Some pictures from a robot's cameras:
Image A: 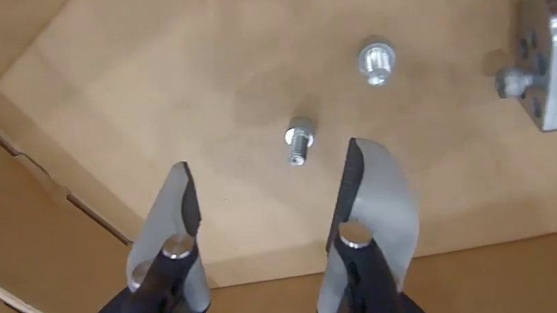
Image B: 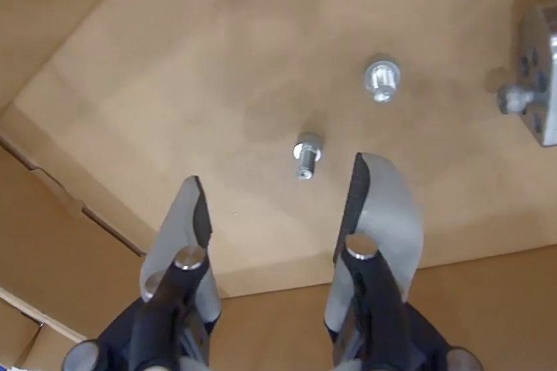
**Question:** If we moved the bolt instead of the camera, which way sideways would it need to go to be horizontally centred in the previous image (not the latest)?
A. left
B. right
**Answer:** A

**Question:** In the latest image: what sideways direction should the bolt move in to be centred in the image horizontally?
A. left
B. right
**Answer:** A

